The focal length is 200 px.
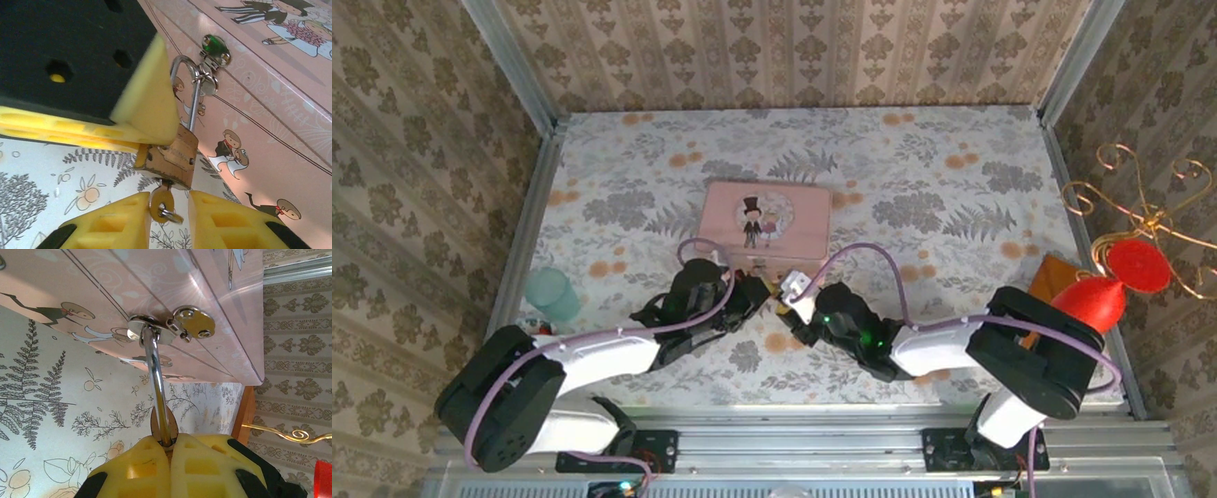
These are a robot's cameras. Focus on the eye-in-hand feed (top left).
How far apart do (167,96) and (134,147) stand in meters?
0.03

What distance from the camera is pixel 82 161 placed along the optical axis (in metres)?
0.16

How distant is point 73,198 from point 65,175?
0.064 ft

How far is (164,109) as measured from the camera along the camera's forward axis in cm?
7.3

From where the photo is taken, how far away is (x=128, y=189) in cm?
15.4

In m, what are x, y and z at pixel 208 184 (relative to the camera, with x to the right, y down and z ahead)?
(0.034, 0.049, 0.165)

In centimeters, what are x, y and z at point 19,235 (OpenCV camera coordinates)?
(-9.4, 7.0, 12.7)

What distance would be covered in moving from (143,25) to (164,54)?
1.1 centimetres

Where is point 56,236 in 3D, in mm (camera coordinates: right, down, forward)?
(-33, 33, 59)

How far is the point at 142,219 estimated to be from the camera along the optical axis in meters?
0.07

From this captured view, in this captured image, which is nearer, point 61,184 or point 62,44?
point 62,44

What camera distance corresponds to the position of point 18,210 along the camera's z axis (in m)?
0.14

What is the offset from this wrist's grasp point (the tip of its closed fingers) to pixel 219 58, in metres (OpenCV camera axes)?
(0.028, -0.073, 0.023)

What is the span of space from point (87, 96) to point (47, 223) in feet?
0.42

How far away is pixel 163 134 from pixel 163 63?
1.01 inches

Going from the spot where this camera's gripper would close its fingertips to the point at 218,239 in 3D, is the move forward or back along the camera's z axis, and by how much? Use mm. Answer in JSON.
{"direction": "back", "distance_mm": 37}

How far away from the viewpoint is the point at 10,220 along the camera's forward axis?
0.430ft

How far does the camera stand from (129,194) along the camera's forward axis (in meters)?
0.15

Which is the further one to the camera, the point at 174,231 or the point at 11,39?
the point at 174,231

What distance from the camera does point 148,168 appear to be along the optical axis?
0.08m

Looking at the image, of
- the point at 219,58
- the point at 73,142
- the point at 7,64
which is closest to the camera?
the point at 7,64

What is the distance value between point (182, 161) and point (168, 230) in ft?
0.25

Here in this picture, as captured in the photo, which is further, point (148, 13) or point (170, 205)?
point (148, 13)

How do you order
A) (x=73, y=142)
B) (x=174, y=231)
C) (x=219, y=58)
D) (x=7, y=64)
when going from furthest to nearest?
(x=174, y=231), (x=219, y=58), (x=73, y=142), (x=7, y=64)

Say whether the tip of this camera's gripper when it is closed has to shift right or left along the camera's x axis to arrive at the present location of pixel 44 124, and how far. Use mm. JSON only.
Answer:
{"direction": "left", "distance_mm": 37}

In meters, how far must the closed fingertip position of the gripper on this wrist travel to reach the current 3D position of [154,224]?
0.06

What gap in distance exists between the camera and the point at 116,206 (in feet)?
0.25
